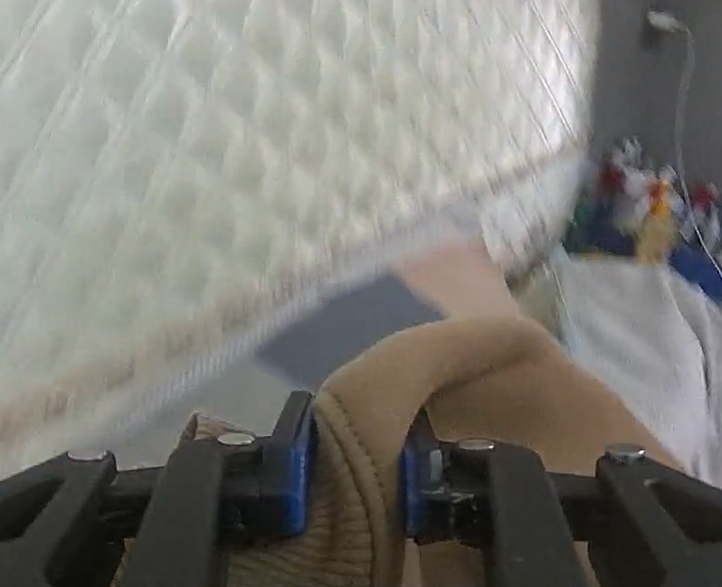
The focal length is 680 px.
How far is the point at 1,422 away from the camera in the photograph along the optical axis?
44.3 cm

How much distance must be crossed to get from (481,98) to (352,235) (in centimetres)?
27.1

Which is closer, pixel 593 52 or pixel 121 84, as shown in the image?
pixel 121 84

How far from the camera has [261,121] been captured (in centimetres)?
54.8

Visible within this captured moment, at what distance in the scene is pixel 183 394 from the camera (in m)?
0.56

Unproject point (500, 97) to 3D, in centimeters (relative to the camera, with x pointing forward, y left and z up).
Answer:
(84.7, -18.3, 25.4)

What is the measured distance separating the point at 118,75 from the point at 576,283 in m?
0.60

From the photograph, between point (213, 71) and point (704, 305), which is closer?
point (213, 71)

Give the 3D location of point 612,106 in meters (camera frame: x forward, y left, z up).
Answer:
(1.291, -0.517, 0.379)

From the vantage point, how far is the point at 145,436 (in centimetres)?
51.7

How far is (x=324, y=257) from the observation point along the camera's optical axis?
0.67m

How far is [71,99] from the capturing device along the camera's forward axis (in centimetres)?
40.7

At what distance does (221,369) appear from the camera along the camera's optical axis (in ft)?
1.90

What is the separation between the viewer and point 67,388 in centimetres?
48.1

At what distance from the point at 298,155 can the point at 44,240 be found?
0.824ft

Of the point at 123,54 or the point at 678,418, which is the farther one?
the point at 678,418

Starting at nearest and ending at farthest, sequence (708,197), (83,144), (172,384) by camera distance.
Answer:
(83,144)
(172,384)
(708,197)

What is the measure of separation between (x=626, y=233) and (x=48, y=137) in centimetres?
111.7

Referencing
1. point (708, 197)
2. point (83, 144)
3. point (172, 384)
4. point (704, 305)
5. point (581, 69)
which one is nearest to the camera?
point (83, 144)

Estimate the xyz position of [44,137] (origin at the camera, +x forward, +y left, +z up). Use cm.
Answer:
(40.1, 20.7, 10.0)

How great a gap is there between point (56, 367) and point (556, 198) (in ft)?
2.74

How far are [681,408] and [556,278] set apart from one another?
0.28 metres

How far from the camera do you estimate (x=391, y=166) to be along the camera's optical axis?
0.71 metres
